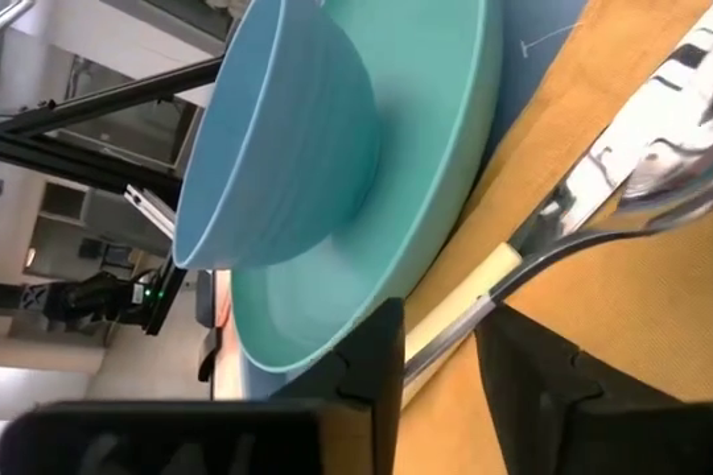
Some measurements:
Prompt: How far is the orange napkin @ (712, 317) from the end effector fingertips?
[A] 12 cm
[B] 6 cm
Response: [B] 6 cm

